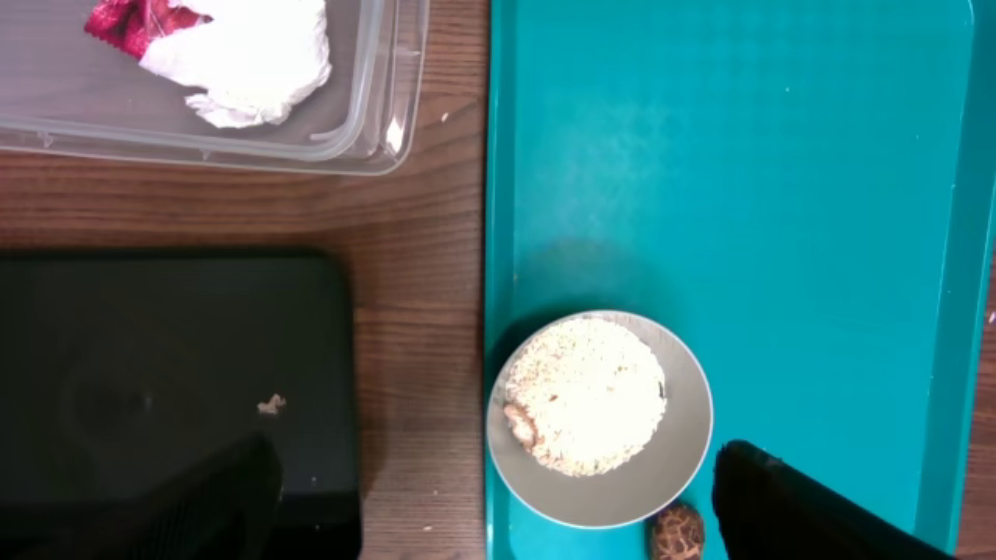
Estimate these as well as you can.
Operator: Do the gripper's fingertips sit within 30 centimetres of the crumb at (271, 406), measured in a straight line?
Robot: yes
Operator: To bring the black tray at (156, 388) to the teal tray at (747, 185), is the motion to the right or to the left in the image?
Robot: right
Operator: For the crumb at (271, 406) to end up at the small white bowl at (599, 419), does it shift right or left?
Robot: right
Operator: In camera terms, the target is the teal tray at (747, 185): what left/right, up/down and forward/back move should the red-and-white wrapper at (218, 38) make to get there? Give it in cm. Positive means right and down and forward.
Robot: (+27.9, +5.5, +7.0)
